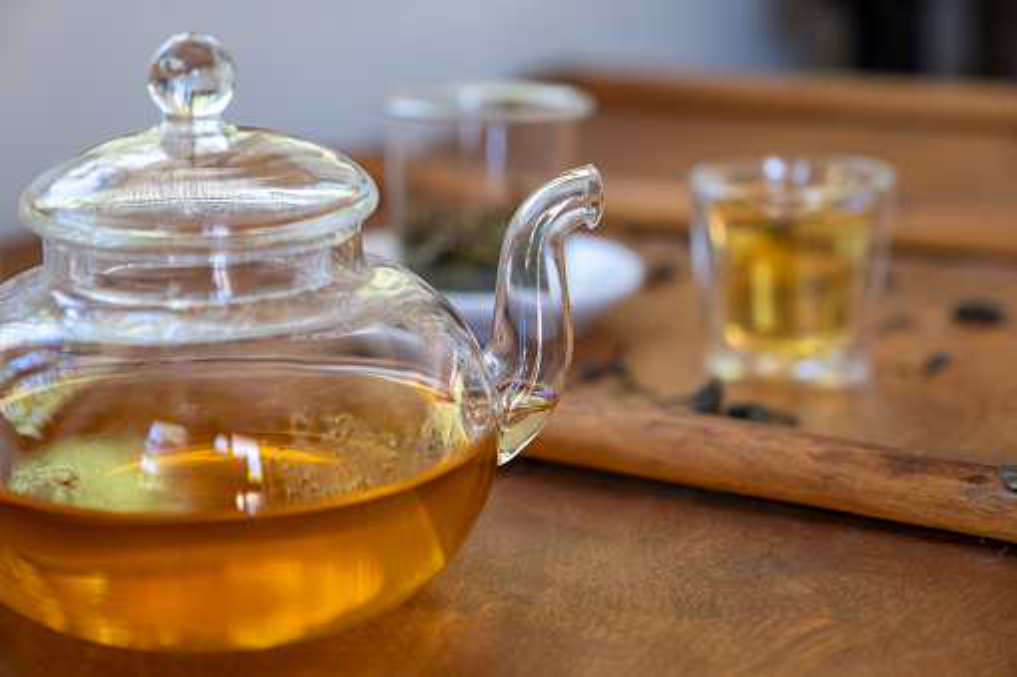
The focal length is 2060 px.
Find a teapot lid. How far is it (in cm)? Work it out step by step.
Location: (200, 174)
Edges: (28, 186), (364, 174)
Span in pixels = √((364 − 28)² + (186 − 174)²) = 336 px
True span ≈ 6.9 cm
Distance = focal length × true span / span in pixels = 2060 × 6.9 / 336 = 42.3 cm
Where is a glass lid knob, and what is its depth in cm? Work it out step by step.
Location: (190, 76)
Edges: (150, 70), (232, 84)
Span in pixels = √((232 − 150)² + (84 − 70)²) = 83 px
True span ≈ 1.7 cm
Distance = focal length × true span / span in pixels = 2060 × 1.7 / 83 = 42.2 cm
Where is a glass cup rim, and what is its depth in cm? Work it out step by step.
Location: (490, 100)
Edges: (384, 100), (594, 102)
Span in pixels = √((594 − 384)² + (102 − 100)²) = 210 px
True span ≈ 7.4 cm
Distance = focal length × true span / span in pixels = 2060 × 7.4 / 210 = 72.6 cm
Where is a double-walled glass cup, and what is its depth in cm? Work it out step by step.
Location: (790, 264)
Edges: (778, 376), (802, 158)
Span in pixels = √((802 − 778)² + (376 − 158)²) = 219 px
True span ≈ 6.7 cm
Distance = focal length × true span / span in pixels = 2060 × 6.7 / 219 = 63.0 cm
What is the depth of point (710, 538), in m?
0.474
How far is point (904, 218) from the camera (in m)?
0.783
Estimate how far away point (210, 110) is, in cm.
43.3
